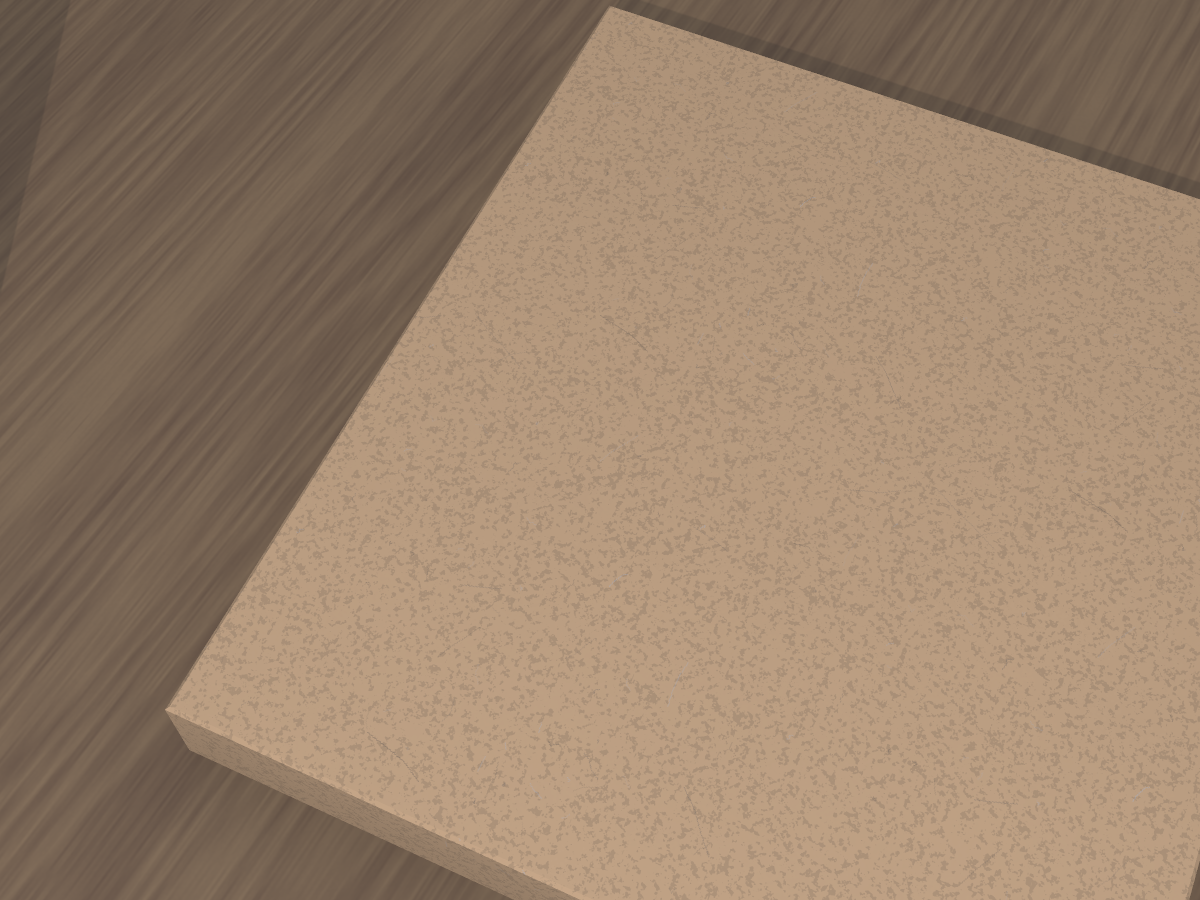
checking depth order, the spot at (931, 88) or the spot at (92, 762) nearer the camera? the spot at (92, 762)
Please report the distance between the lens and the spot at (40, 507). 0.361 m or so.
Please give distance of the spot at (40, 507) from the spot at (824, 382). The distance is about 0.175 m.
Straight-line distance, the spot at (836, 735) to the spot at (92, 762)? roughly 0.150 m
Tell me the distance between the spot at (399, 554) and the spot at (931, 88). Close to 0.197 m.
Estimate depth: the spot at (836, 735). Somewhere near 0.309 m.
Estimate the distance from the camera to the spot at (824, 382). Somewhere near 0.350 m.
